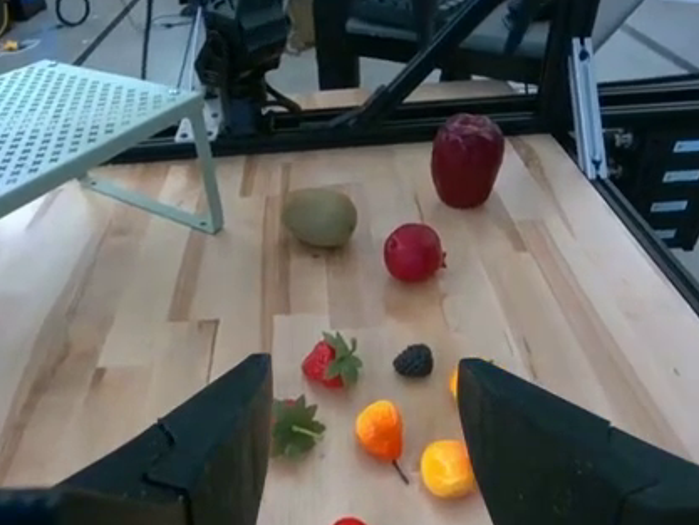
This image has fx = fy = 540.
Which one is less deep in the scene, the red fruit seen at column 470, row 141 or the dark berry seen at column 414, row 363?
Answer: the dark berry
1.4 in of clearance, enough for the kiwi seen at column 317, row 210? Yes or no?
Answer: no
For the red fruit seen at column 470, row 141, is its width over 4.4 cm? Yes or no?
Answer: yes
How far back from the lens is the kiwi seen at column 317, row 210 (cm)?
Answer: around 47.2 cm
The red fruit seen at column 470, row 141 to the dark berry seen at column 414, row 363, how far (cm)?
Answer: around 22.6 cm
